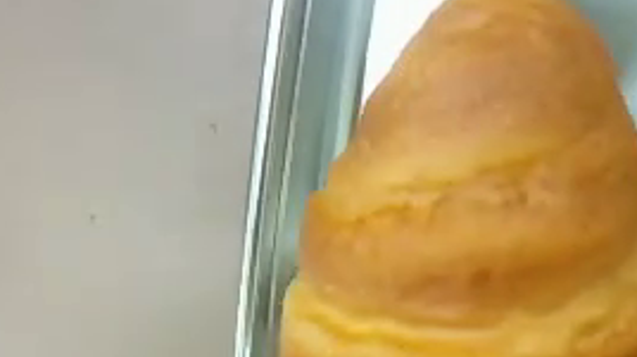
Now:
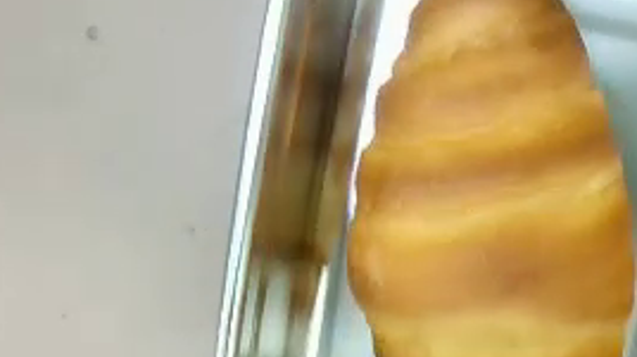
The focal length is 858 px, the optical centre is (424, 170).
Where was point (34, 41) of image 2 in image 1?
out of view
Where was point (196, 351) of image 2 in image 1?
[219, 243]
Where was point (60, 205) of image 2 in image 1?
[85, 109]
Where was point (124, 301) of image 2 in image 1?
[149, 198]
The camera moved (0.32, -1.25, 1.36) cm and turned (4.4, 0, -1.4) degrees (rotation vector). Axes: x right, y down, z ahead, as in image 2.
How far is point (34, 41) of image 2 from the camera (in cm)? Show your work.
Same point in image 1: out of view, so can't triangulate
Depth by eye ≈ 22.7 cm
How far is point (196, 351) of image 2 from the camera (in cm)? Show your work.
Same point in image 1: (219, 243)
Lens distortion: too large to triangulate
Depth by eye ≈ 24.3 cm
